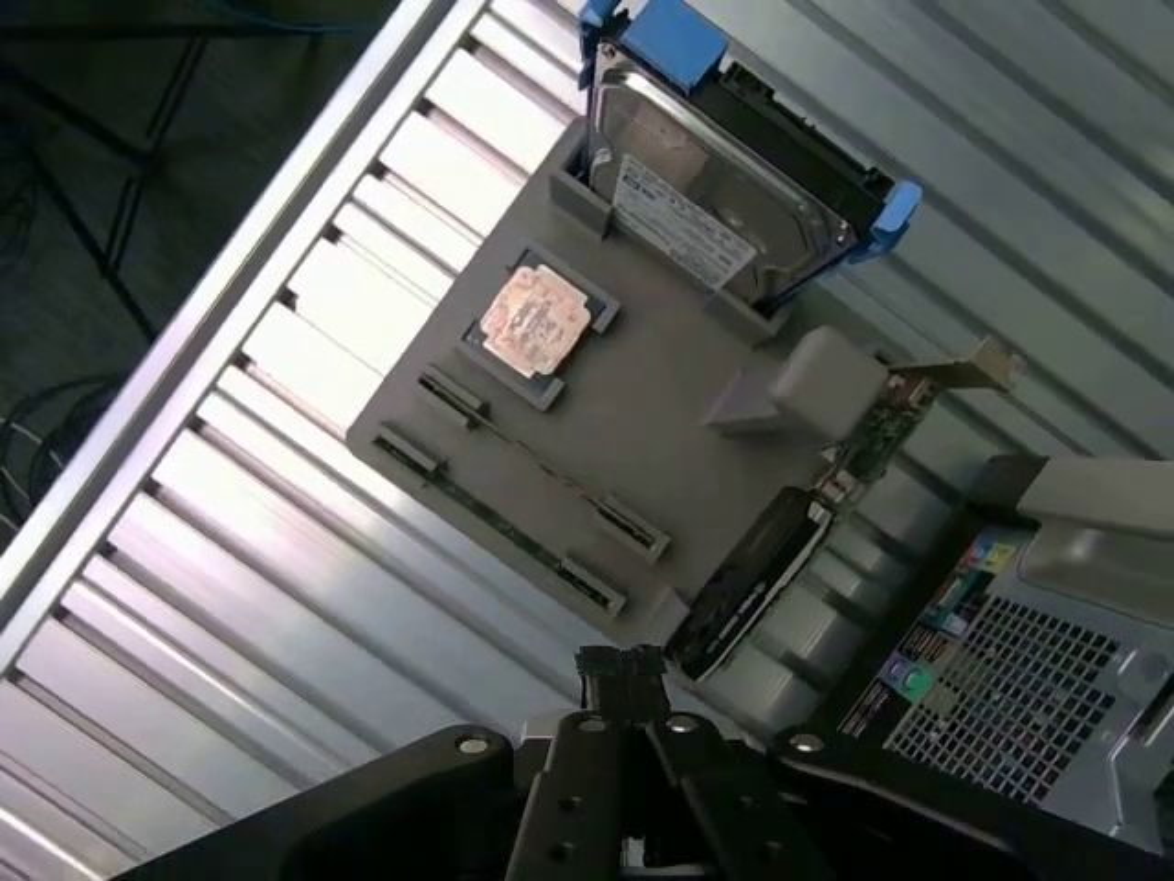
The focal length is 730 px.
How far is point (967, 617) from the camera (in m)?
0.328
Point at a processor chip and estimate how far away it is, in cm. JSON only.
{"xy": [536, 320], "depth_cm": 34.8}
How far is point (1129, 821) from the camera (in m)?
0.212
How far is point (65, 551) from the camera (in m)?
0.367
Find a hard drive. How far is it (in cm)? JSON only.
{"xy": [707, 169], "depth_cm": 23.5}
